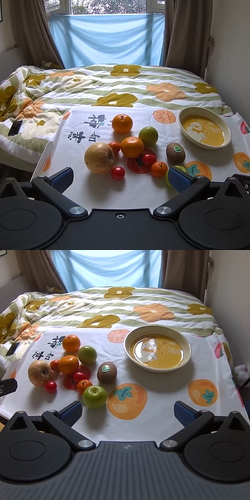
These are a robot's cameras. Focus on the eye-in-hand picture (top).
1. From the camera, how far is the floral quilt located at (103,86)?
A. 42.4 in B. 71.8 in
A
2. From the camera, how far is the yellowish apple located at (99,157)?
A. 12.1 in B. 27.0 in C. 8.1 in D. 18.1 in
A
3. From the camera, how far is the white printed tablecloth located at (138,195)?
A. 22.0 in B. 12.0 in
B
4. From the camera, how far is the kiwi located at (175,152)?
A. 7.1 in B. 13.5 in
B
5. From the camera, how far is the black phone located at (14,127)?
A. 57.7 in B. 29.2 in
B
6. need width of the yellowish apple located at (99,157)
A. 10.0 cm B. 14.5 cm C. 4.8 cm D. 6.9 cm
D
